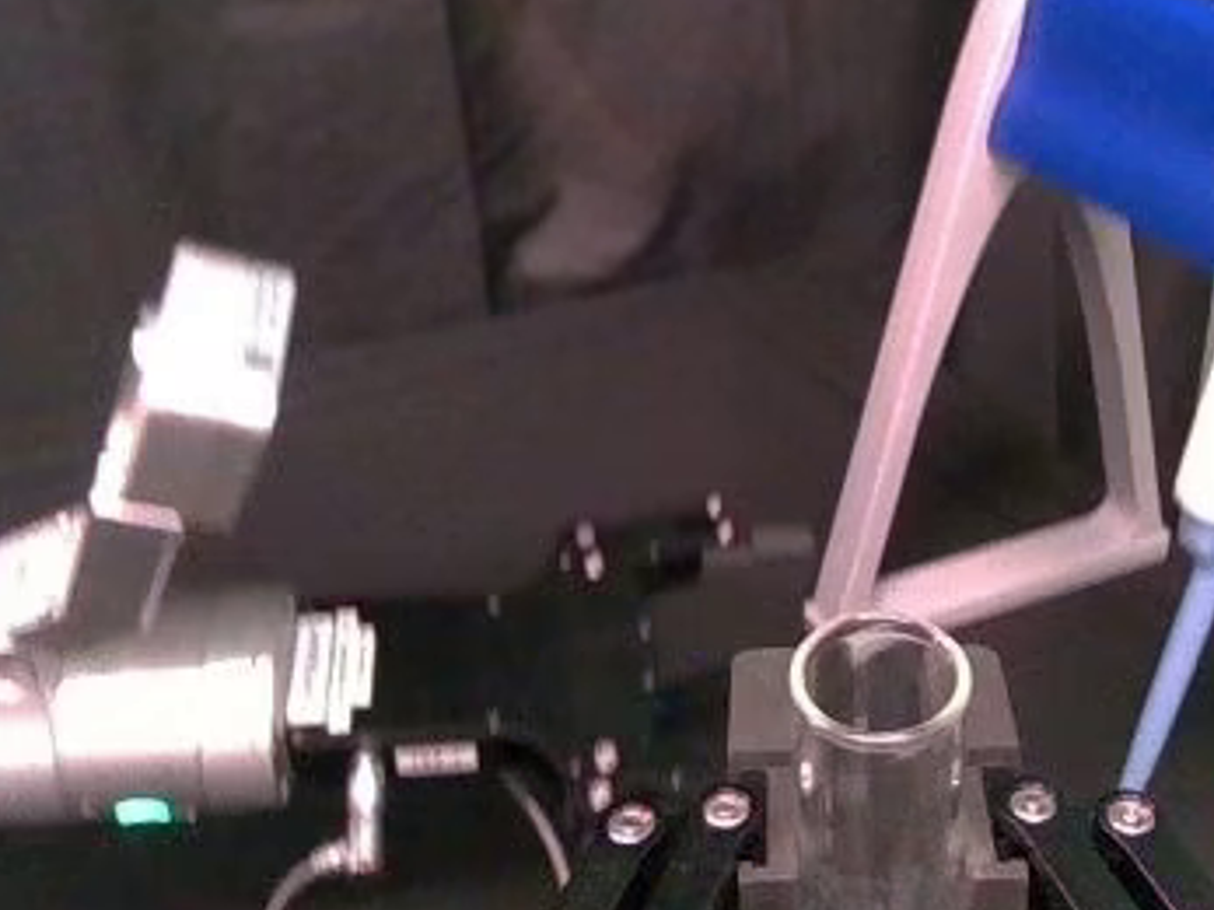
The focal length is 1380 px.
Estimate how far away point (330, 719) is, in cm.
34.9
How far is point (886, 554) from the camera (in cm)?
59.8
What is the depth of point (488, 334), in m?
0.779
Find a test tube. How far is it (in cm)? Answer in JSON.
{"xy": [883, 680], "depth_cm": 14.8}
